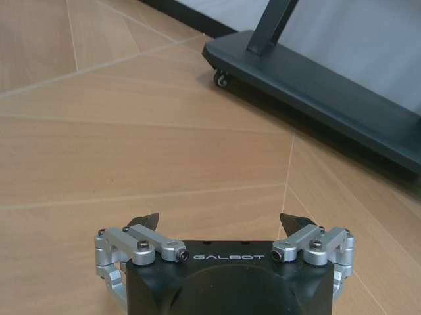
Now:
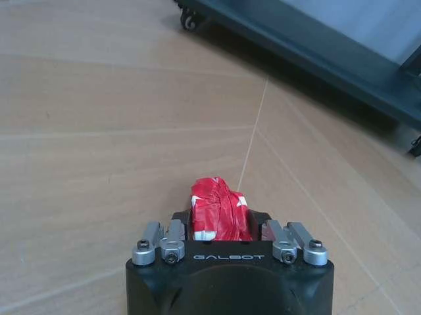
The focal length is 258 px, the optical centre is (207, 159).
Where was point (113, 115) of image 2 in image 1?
[163, 177]
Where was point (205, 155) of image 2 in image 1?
[245, 215]
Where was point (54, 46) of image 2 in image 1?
[110, 109]
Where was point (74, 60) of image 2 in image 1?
[127, 123]
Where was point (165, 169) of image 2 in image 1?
[210, 230]
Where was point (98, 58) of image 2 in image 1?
[146, 120]
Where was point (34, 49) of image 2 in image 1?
[95, 114]
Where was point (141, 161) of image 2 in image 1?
[190, 223]
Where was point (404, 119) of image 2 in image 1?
out of view
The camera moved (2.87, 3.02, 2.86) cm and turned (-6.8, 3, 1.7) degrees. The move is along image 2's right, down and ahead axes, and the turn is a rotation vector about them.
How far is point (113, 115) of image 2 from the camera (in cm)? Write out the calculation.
In image 1: (163, 177)
Lens distortion: small
Without the rotation = (163, 177) rotated by (6.8, -3, -1.7) degrees = (149, 148)
Shift in x = 149 − 113 = 36 px
Pixels from centre = 149 − 207 = -58 px
Depth = (focal length × move right − pixels from centre × move ahead) / shift = (258 × 2.87 − (-58) × 2.86) / 36 = (740.46 − (-165.88)) / 36 = 906.34 / 36 = 25.2 cm
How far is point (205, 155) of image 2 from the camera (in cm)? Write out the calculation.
In image 1: (245, 215)
Lens distortion: small
Without the rotation = (245, 215) rotated by (6.8, -3, -1.7) degrees = (232, 182)
Shift in x = 232 − 205 = 27 px
Pixels from centre = 232 − 207 = 25 px
Depth = (focal length × move right − pixels from centre × move ahead) / shift = (258 × 2.87 − 25 × 2.86) / 27 = (740.46 − 71.5) / 27 = 668.96 / 27 = 24.8 cm
